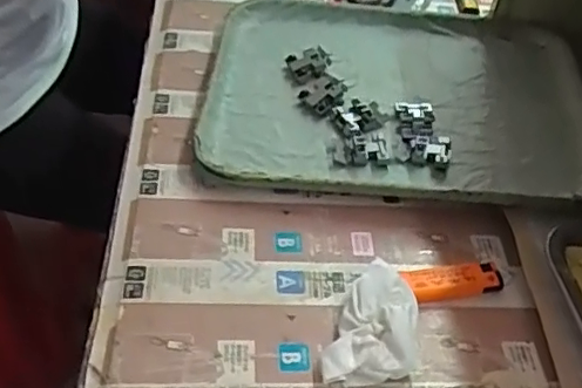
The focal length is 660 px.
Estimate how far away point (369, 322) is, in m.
0.421
